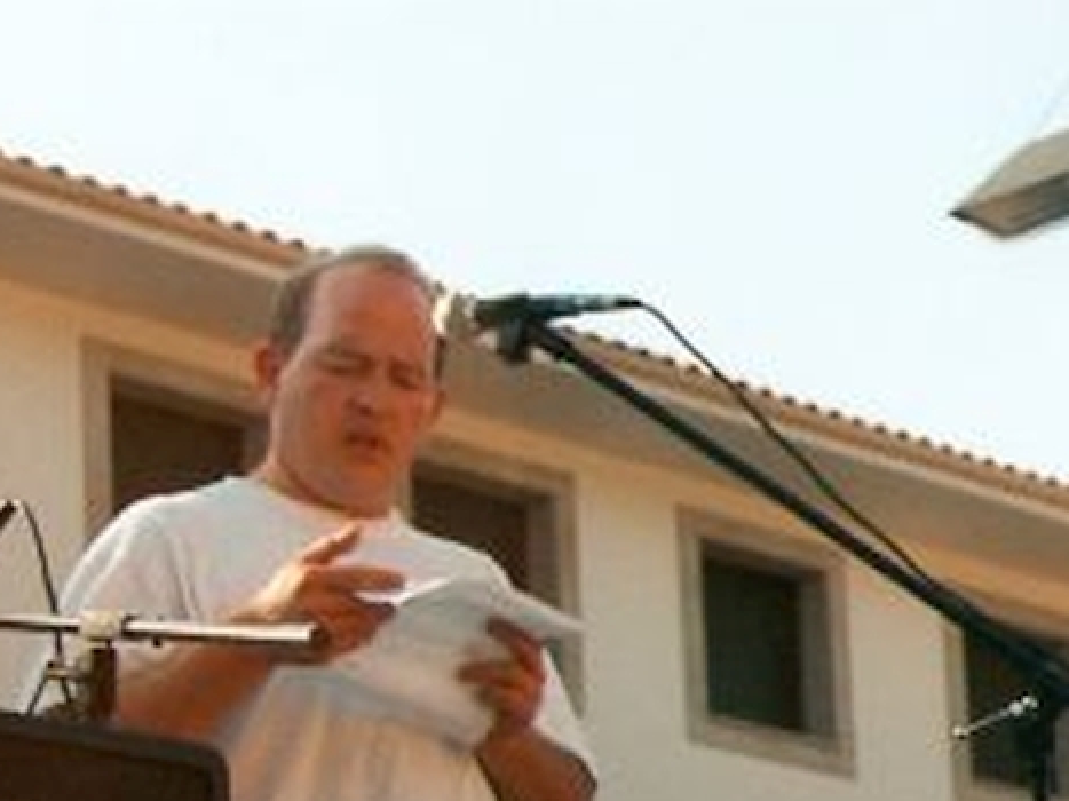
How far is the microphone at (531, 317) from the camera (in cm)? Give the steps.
Opposite edges: (441, 302), (632, 306)
Real span across the line of sight ~ 24.6 cm
Apparent span = sqrt((632 - 441)**2 + (306 - 302)**2) = 191 px
Focal length ~ 5010 px
Depth = focal length * real span / apparent span = 5010 * 24.6 / 191 = 645.3 cm
